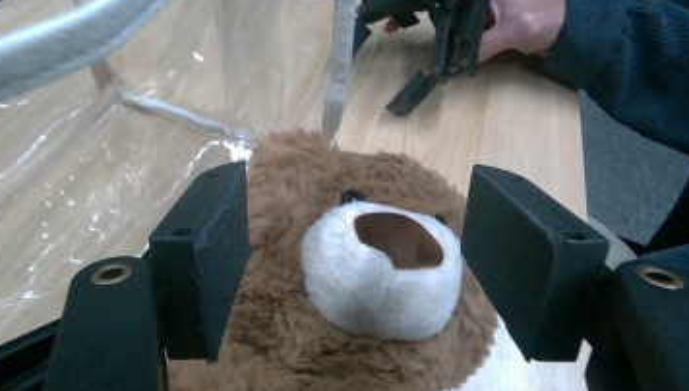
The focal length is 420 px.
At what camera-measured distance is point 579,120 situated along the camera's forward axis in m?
0.38

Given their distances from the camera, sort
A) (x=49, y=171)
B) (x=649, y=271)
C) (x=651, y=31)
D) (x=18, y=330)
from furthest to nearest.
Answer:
(x=651, y=31) → (x=49, y=171) → (x=18, y=330) → (x=649, y=271)

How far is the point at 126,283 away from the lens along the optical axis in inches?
2.60

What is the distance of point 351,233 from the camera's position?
153 millimetres

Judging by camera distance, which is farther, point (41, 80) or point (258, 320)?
point (258, 320)

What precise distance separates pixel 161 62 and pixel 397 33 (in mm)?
236

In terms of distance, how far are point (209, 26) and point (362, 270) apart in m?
0.37

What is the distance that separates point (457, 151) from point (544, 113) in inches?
3.91

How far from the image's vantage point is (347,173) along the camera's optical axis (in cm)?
18.6

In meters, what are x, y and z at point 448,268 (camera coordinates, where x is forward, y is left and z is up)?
(0.156, -0.037, -0.026)

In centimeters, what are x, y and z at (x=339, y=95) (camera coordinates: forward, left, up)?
(23.9, 0.3, 5.7)

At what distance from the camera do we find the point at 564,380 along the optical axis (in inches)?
9.72

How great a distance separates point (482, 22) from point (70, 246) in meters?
0.34

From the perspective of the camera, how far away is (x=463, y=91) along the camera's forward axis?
1.263 feet

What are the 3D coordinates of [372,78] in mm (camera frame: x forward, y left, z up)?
(389, -26, 109)

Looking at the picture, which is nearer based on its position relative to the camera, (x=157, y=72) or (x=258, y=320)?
(x=258, y=320)

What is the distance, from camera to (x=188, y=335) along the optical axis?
0.08 meters

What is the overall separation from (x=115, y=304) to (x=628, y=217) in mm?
1261

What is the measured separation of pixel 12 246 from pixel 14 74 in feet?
0.86

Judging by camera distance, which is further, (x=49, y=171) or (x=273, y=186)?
(x=49, y=171)

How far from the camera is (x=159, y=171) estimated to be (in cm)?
31.0

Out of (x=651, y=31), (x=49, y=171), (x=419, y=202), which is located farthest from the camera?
(x=651, y=31)

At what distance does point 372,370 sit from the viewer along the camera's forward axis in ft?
0.50
